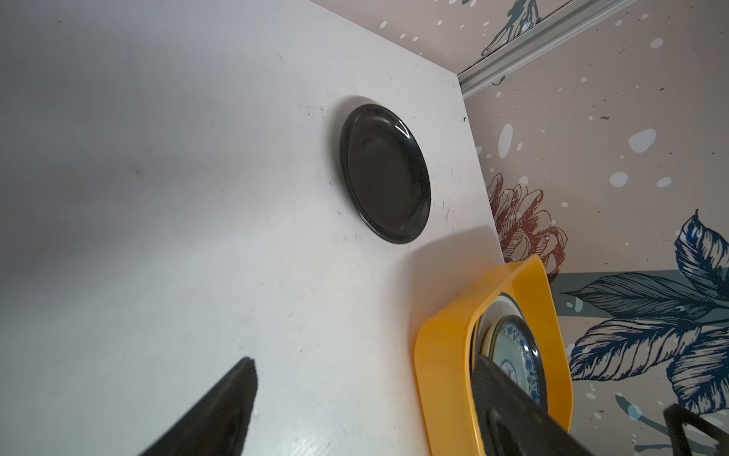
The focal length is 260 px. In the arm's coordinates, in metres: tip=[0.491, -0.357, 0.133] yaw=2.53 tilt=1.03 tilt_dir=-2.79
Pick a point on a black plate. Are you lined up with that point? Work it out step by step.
Black plate: at (381, 155)
Where the gripper would land if lowered vertically: (243, 345)
Error right in the image ≈ 0.128 m
Error up in the image ≈ 0.184 m
Image right, in the arm's axes = (cos(yaw), sin(yaw)) = (cos(2.53), sin(2.53)) = (-0.819, 0.574)
Image up, in the arm's axes = (-sin(yaw), cos(yaw)) = (-0.574, -0.819)
Move = error right × image right + error up × image up = 0.128 × (-0.819, 0.574) + 0.184 × (-0.574, -0.819) = (-0.210, -0.077) m
New position = tip + move = (0.491, -0.357) + (-0.210, -0.077) = (0.281, -0.434) m
Distance to move = √((-0.210)² + (-0.077)²) = 0.224 m
Lined up (within 0.02 m)? 0.224 ≥ 0.02, so no
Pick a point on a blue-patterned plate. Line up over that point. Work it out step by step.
Blue-patterned plate: at (515, 353)
Where the gripper would land if lowered vertically: (243, 345)
Error right in the image ≈ 0.332 m
Error up in the image ≈ -0.031 m
Image right, in the arm's axes = (cos(yaw), sin(yaw)) = (cos(2.53), sin(2.53)) = (-0.819, 0.574)
Image up, in the arm's axes = (-sin(yaw), cos(yaw)) = (-0.574, -0.819)
Move = error right × image right + error up × image up = 0.332 × (-0.819, 0.574) + (-0.031) × (-0.574, -0.819) = (-0.254, 0.216) m
New position = tip + move = (0.491, -0.357) + (-0.254, 0.216) = (0.237, -0.141) m
Distance to move = √((-0.254)² + 0.216²) = 0.333 m
Lined up before moving (within 0.02 m)? 0.333 ≥ 0.02, so no
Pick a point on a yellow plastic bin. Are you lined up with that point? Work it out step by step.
Yellow plastic bin: at (461, 309)
Where the gripper would land if lowered vertically: (243, 345)
Error right in the image ≈ 0.203 m
Error up in the image ≈ 0.021 m
Image right, in the arm's axes = (cos(yaw), sin(yaw)) = (cos(2.53), sin(2.53)) = (-0.819, 0.574)
Image up, in the arm's axes = (-sin(yaw), cos(yaw)) = (-0.574, -0.819)
Move = error right × image right + error up × image up = 0.203 × (-0.819, 0.574) + 0.021 × (-0.574, -0.819) = (-0.178, 0.099) m
New position = tip + move = (0.491, -0.357) + (-0.178, 0.099) = (0.313, -0.258) m
Distance to move = √((-0.178)² + 0.099²) = 0.204 m
Lined up (within 0.02 m)? 0.204 ≥ 0.02, so no
